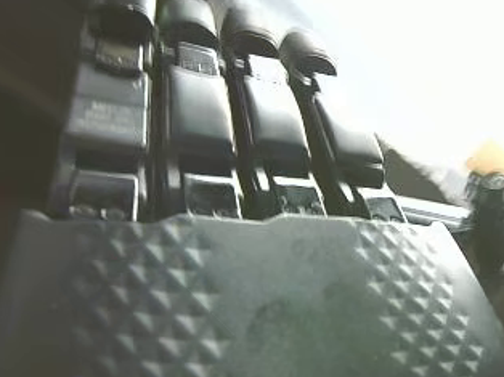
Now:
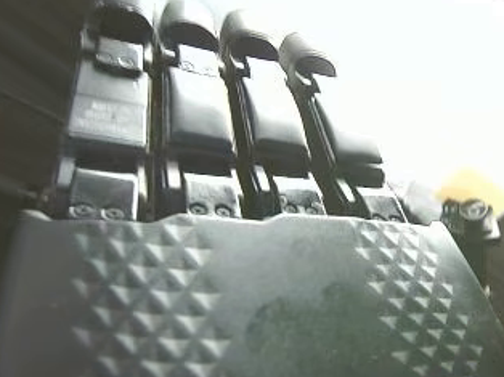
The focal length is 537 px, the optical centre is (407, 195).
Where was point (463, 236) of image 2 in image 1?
[482, 209]
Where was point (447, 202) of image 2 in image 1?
[472, 173]
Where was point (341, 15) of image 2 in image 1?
[394, 4]
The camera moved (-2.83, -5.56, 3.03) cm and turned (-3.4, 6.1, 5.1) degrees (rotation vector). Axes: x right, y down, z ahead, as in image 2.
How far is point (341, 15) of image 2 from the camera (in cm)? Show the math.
In image 1: (394, 4)
Lens distortion: small
Without the rotation = (394, 4) rotated by (3.4, -6.1, -5.1) degrees = (316, -30)
Disparity in y = -30 - 15 = -45 px
Pixels from centre = -30 - 195 = -225 px
Depth = (focal length * move down - pixels from centre * move ahead) / disparity = (537 * (-5.56) - (-225) * 3.03) / (-45) = (-2985.72 - (-681.75)) / (-45) = -2303.97 / (-45) = 51.2 cm
